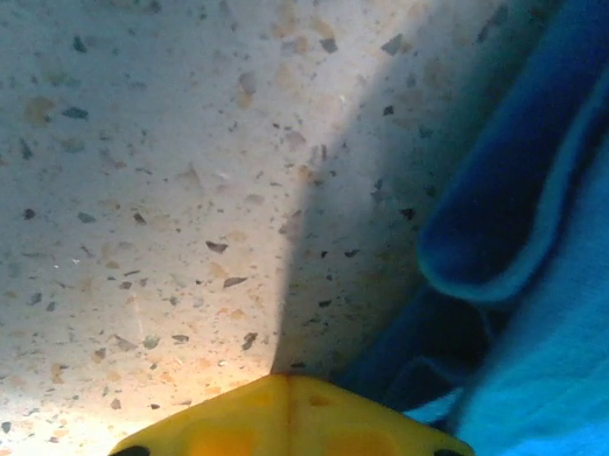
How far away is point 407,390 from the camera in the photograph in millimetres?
82

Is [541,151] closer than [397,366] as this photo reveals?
Yes

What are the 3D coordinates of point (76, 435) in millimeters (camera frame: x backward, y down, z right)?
(-84, 40, -43)

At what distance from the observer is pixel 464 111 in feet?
0.218

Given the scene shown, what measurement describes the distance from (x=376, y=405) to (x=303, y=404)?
0.039 ft

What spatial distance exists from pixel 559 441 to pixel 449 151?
0.063 meters

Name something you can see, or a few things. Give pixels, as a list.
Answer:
- t-shirt (576, 338)

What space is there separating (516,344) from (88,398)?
0.072 metres

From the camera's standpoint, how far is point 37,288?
64 mm

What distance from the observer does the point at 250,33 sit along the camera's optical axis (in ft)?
0.175

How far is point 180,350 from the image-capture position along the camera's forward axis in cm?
7.8

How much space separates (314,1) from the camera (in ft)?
0.175

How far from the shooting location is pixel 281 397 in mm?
77

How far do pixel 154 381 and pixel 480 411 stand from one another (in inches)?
2.25

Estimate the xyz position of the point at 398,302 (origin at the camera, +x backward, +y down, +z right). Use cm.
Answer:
(-8.5, 1.4, 1.7)

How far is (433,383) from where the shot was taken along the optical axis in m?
0.080
